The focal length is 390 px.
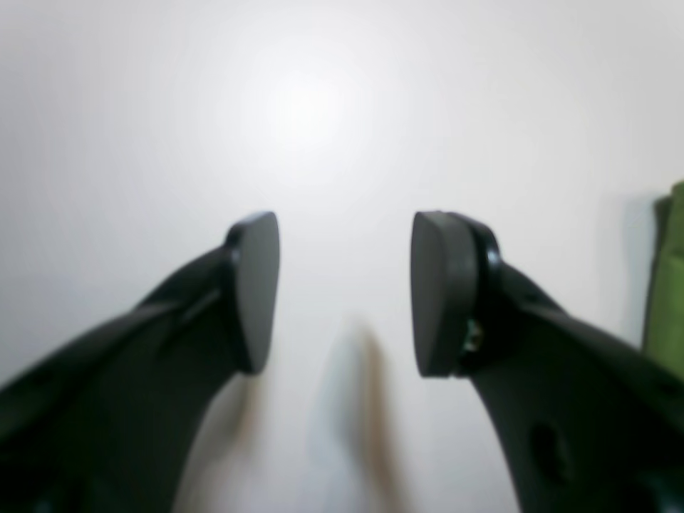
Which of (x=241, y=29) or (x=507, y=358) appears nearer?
(x=507, y=358)

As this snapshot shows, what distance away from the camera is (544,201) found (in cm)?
18.8

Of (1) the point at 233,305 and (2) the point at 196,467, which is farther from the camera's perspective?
(2) the point at 196,467

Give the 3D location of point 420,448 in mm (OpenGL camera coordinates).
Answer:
(35, -86, -170)

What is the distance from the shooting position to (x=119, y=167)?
0.550 ft

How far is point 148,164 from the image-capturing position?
0.555 ft

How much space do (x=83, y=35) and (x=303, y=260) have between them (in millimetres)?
138

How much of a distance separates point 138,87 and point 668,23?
0.275 metres

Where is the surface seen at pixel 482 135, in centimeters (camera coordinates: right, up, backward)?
(6.8, 5.9, -18.7)

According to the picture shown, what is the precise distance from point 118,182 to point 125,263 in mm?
35

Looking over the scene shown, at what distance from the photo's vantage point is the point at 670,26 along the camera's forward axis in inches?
8.08

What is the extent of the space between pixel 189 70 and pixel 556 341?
0.593 ft

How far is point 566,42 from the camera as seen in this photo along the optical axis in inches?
7.75

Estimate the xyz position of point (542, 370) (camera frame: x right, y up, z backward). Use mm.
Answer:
(36, -20, -68)

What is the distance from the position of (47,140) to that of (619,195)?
0.268m

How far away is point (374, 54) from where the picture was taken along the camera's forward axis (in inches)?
7.28

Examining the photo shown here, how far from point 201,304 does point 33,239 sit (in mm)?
132

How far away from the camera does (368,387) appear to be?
170mm

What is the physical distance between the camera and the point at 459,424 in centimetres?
17.3

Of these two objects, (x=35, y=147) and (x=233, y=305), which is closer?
(x=233, y=305)

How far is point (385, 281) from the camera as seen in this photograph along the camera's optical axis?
176 mm
